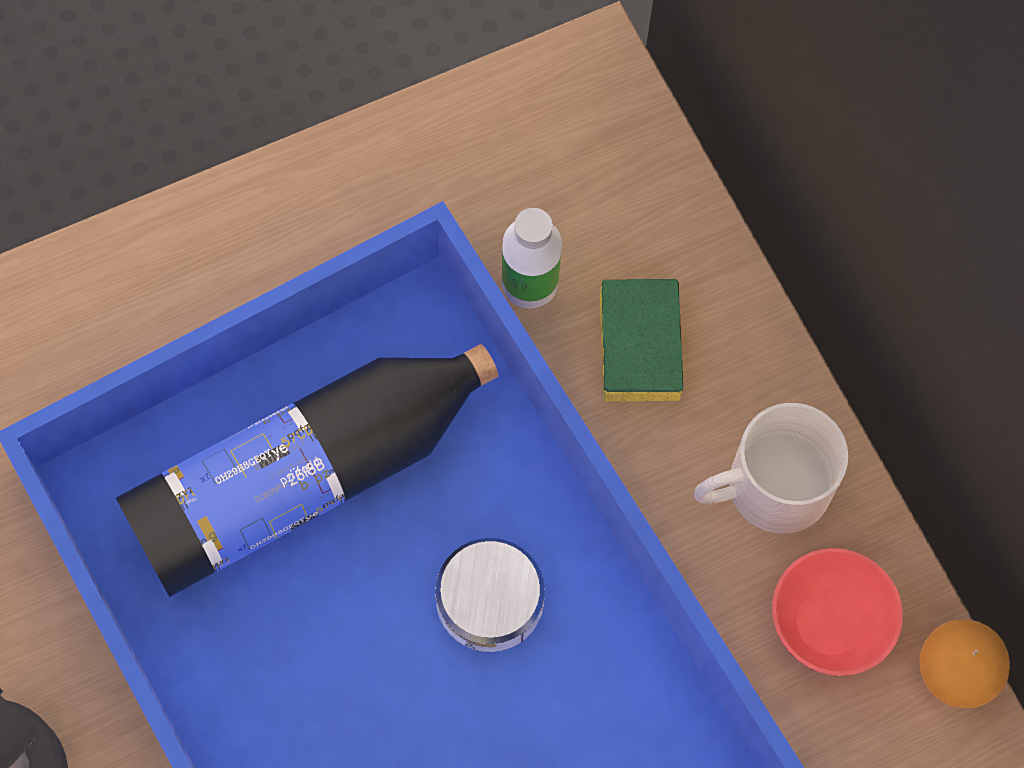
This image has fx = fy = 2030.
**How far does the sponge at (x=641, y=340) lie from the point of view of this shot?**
1.66 meters

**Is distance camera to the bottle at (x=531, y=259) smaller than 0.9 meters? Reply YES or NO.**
NO

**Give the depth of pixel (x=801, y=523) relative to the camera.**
1.61 meters

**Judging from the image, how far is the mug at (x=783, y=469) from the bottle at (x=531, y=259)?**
0.27 meters

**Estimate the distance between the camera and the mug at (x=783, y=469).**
1.65 meters

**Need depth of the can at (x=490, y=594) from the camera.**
1.57 meters

